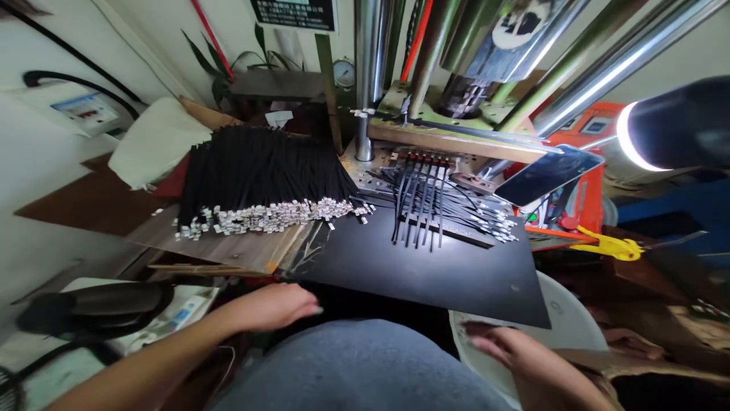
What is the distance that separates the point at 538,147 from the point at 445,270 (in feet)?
0.965

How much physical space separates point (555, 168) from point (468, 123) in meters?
0.226

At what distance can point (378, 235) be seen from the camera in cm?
34.8

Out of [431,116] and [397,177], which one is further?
[397,177]

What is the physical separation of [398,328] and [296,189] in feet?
1.138

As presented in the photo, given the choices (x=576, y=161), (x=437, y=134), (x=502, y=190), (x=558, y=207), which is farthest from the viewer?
(x=558, y=207)

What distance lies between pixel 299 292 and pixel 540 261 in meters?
1.525

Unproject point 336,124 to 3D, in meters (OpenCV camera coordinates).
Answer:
(-0.082, -0.237, 0.403)

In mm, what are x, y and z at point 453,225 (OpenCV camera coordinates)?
(163, 61, 359)

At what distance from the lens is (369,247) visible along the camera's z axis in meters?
0.331

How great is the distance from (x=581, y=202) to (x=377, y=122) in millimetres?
615

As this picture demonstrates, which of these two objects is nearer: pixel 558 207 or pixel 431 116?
pixel 431 116

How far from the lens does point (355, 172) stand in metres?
0.447

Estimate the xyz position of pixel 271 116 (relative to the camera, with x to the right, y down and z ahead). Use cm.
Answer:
(-49.5, -56.1, 87.2)

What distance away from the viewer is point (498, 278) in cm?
31.5

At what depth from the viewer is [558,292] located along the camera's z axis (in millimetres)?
615

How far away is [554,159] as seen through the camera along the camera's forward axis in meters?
0.338

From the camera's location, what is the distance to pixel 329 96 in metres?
0.326

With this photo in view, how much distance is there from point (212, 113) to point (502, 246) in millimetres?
1056

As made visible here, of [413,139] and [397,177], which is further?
[397,177]

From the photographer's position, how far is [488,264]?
330 mm

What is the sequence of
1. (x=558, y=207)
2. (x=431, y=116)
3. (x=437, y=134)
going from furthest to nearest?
(x=558, y=207) → (x=431, y=116) → (x=437, y=134)

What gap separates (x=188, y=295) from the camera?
25.52 inches
